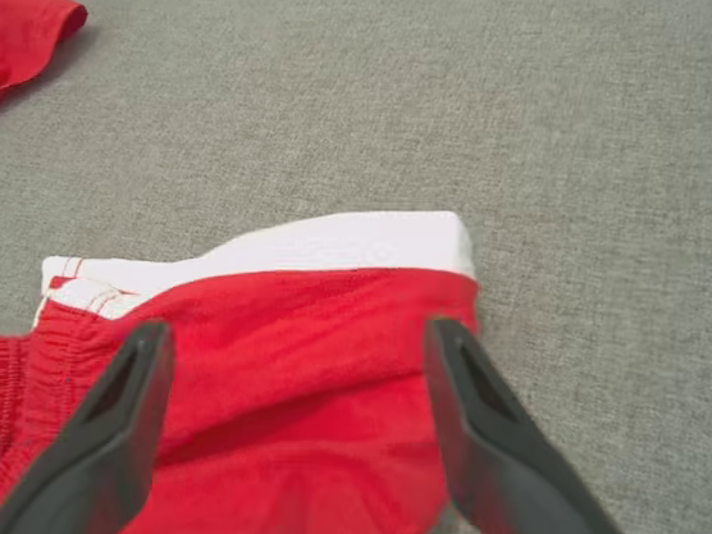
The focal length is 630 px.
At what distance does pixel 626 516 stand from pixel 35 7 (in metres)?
0.337

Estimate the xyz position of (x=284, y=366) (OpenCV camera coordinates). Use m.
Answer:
(-0.020, 0.029, 0.179)

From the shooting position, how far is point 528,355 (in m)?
0.182

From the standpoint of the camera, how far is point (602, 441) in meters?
0.166

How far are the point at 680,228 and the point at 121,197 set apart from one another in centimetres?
20.0

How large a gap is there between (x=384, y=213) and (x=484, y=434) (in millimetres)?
126

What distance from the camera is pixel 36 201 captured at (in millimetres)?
265

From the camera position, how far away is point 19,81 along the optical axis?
310 millimetres

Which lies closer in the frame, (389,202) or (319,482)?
(319,482)

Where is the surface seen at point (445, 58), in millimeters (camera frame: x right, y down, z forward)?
(34, -82, 257)

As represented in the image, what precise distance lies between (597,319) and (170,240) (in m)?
0.147

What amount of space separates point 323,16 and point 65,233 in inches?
5.97

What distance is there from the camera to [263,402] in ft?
0.572

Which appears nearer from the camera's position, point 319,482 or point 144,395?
point 144,395

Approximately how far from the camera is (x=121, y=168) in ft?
0.865

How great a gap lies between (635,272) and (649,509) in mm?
65

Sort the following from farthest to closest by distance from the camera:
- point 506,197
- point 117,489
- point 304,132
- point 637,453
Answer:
point 304,132 → point 506,197 → point 637,453 → point 117,489

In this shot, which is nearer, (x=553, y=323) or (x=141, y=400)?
(x=141, y=400)

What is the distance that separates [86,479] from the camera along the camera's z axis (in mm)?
73

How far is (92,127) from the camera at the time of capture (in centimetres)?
28.4

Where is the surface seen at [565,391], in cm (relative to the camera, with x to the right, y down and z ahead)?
(5.5, 3.3, 17.4)

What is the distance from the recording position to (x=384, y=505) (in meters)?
0.161

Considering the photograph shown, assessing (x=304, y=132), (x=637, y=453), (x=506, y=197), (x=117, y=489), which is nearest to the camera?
(x=117, y=489)
